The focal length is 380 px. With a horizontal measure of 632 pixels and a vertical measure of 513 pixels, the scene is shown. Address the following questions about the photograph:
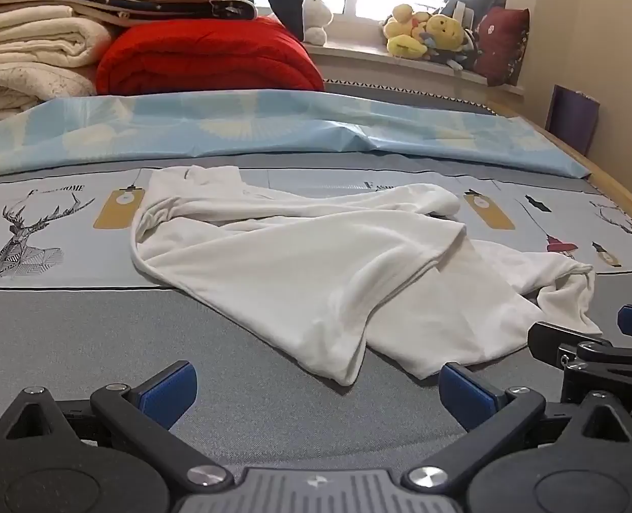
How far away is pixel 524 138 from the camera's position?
1005 millimetres

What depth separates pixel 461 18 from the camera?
156.2 cm

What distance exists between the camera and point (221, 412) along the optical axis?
0.284 metres

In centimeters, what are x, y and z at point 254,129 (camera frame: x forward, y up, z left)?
(76.9, 27.1, 13.2)

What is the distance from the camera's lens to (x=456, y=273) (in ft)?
1.428

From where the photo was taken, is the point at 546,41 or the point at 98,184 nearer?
the point at 98,184

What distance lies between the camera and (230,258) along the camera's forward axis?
440mm

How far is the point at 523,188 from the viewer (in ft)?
2.490

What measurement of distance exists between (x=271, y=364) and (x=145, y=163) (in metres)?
0.512

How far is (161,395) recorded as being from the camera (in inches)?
4.15

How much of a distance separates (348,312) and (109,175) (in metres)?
0.520

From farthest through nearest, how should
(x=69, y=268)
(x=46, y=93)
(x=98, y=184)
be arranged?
(x=46, y=93)
(x=98, y=184)
(x=69, y=268)

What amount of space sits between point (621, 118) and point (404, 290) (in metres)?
1.433

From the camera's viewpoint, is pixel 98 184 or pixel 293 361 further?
pixel 98 184

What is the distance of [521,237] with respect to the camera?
574 mm

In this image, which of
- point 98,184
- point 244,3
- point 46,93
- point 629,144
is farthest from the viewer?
point 629,144

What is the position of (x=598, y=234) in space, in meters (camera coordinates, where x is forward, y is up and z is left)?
(0.635, 0.055, -0.596)

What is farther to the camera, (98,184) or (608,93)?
(608,93)

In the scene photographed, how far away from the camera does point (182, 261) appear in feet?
1.418

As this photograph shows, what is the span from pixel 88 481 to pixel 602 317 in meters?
0.591

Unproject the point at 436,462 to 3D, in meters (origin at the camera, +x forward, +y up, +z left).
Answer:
(0.063, -0.040, -0.023)

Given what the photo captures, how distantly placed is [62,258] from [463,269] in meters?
0.514

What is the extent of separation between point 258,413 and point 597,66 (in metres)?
1.759
